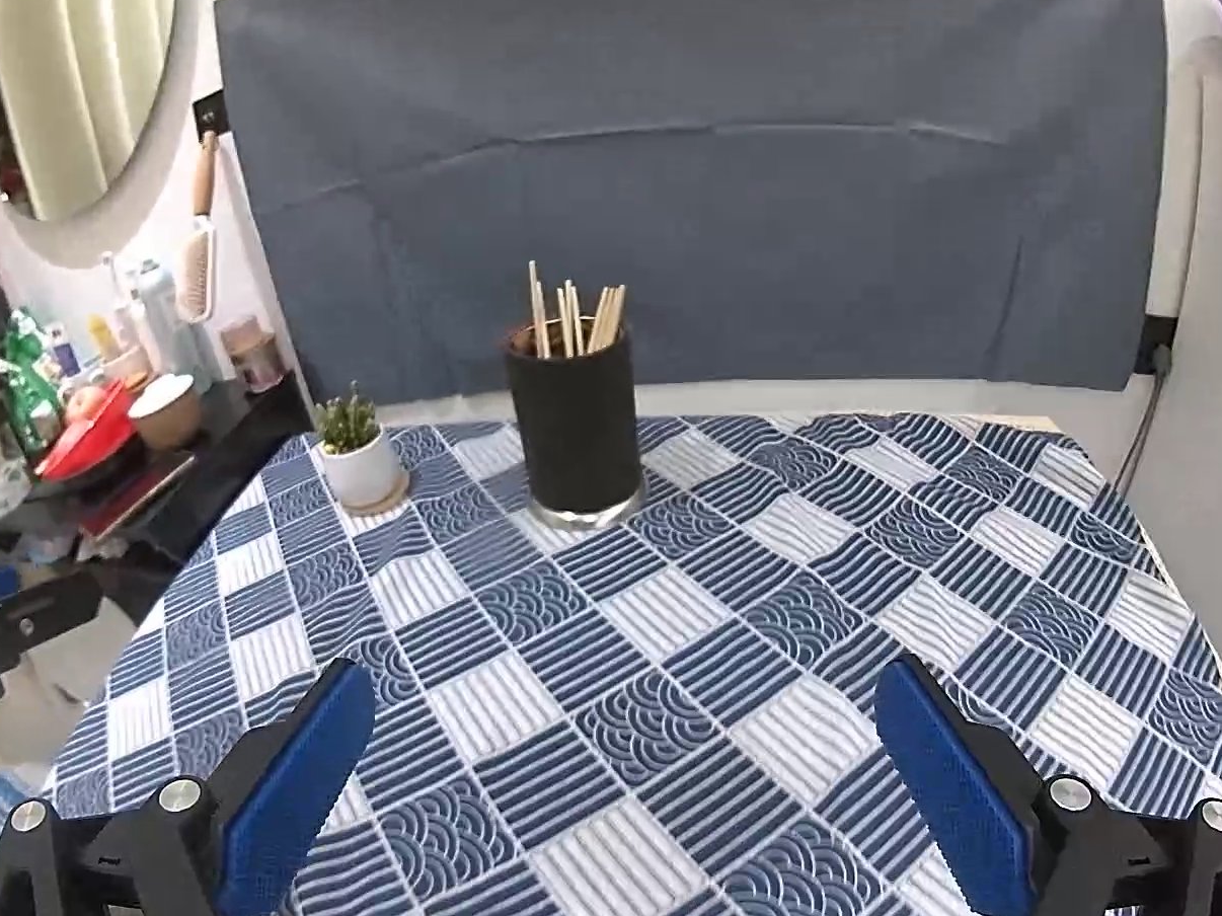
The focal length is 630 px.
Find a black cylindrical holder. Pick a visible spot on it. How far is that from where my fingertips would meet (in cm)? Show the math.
Where the fingertips would meet: pixel (618, 662), depth ≈ 12.9 cm
Black cylindrical holder: pixel (576, 431), depth ≈ 50.2 cm
Forward = object depth - fingertip depth = 50.2 - 12.9 = 37.3 cm
Right of the fingertips ≈ -3.1 cm
Down from the fingertips ≈ -8.4 cm
Total distance = √(forward² + right² + down²) = √(37.3² + (-3.1)² + (-8.4)²) = 38.4 cm
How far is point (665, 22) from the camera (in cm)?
49.6
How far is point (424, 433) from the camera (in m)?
0.708
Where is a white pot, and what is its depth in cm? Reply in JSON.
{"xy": [363, 460], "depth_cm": 56.6}
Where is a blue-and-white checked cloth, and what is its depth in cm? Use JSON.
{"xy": [720, 626], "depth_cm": 44.3}
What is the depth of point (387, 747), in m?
0.376
